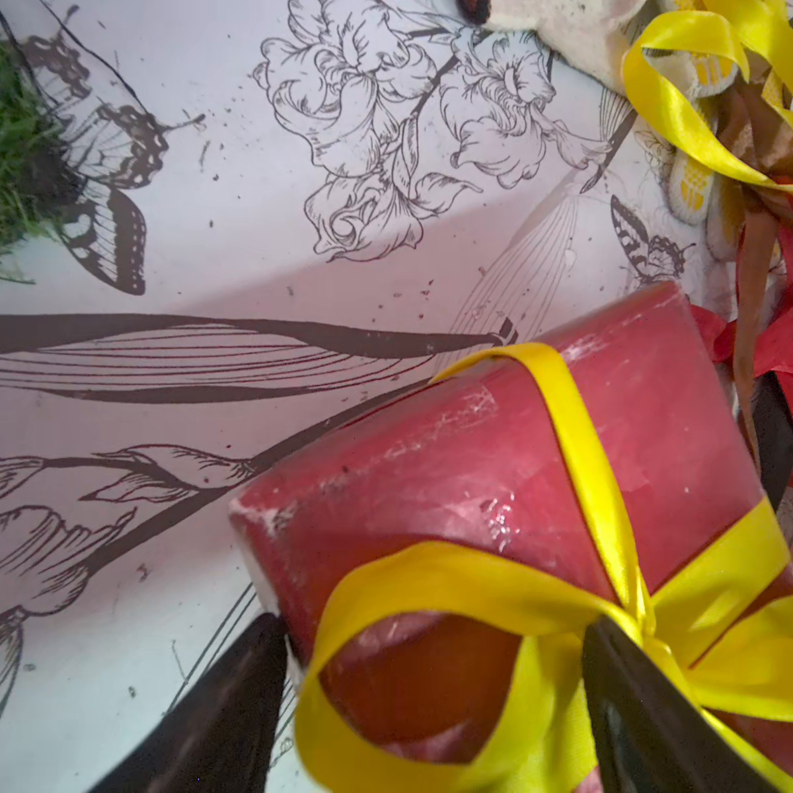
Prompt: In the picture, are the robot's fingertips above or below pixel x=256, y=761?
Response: above

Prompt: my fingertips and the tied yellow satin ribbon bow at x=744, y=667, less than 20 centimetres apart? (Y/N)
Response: Y

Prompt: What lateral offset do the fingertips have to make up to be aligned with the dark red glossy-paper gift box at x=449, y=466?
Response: 0.2 centimetres right

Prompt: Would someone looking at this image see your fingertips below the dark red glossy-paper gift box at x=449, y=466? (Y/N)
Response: Y

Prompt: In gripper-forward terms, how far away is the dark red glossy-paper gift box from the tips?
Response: about 1.7 centimetres

